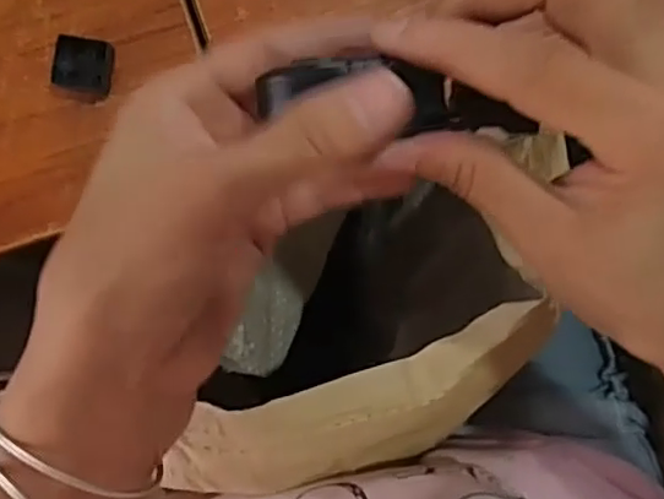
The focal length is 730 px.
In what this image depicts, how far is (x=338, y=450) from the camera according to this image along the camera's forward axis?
0.30m

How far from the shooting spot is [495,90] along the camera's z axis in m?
0.17

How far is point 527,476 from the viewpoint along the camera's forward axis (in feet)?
1.17

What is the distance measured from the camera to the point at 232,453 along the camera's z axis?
29.9 cm

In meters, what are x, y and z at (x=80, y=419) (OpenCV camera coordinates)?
(-0.063, 0.042, 0.184)

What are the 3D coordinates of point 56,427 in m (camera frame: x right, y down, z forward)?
(-0.068, 0.044, 0.183)

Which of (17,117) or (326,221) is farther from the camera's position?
(326,221)

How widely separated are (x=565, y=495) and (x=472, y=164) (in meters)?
0.23

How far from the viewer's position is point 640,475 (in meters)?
0.41

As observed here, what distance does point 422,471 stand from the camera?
31.2cm

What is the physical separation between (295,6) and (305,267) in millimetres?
159

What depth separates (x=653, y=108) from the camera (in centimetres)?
16.5

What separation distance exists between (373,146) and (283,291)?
223mm

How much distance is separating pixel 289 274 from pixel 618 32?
0.823ft

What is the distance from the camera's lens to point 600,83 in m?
0.17

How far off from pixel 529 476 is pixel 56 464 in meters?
0.24

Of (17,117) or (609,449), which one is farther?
(609,449)

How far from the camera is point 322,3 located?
0.949 feet

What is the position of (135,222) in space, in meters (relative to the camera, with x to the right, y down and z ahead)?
(-0.047, -0.007, 0.173)

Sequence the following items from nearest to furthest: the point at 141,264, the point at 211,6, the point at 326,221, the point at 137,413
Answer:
the point at 141,264 → the point at 137,413 → the point at 211,6 → the point at 326,221

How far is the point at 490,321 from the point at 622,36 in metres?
0.15

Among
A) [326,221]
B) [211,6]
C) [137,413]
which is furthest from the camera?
[326,221]

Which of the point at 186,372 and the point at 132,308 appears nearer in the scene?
the point at 132,308
